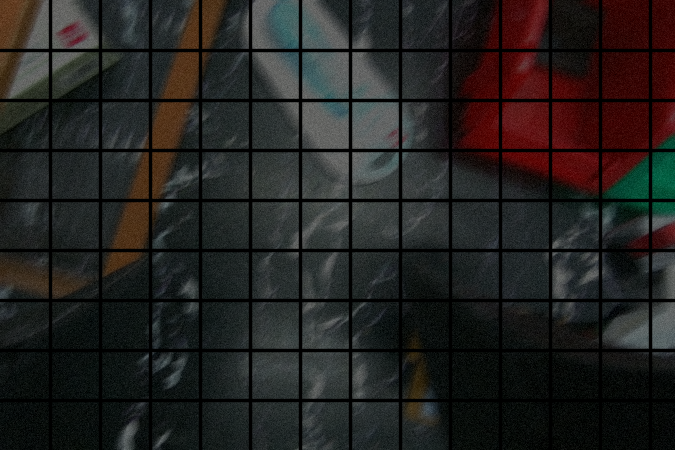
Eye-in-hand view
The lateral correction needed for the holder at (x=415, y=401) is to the right.
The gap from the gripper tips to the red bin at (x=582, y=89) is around 34.9 centimetres.
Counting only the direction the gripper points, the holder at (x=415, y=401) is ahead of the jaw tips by 1.6 centimetres.
